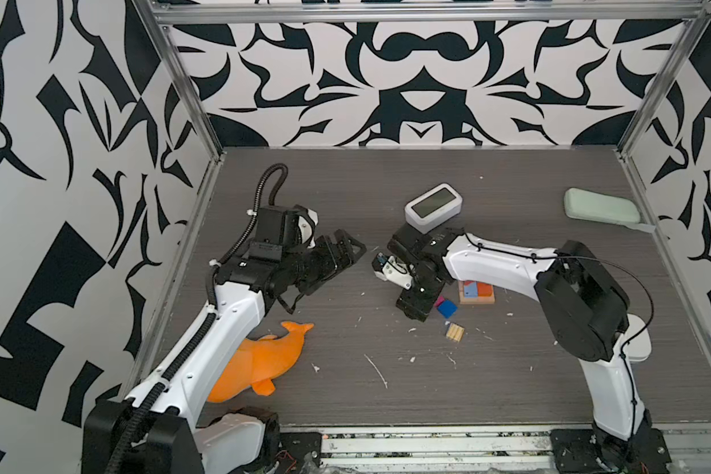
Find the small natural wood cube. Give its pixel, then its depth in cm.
(454, 332), 88.3 cm
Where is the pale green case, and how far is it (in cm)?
(580, 204), 108.3 cm
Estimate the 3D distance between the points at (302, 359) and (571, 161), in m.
0.896
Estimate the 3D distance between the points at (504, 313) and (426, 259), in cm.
32.4
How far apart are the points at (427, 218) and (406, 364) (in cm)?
33.1
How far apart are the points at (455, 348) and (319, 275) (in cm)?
33.7
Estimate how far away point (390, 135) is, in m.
1.258
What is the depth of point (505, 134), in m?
1.259
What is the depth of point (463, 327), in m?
0.893
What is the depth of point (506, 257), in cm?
60.5
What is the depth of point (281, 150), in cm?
126.6
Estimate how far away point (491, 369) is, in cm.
85.2
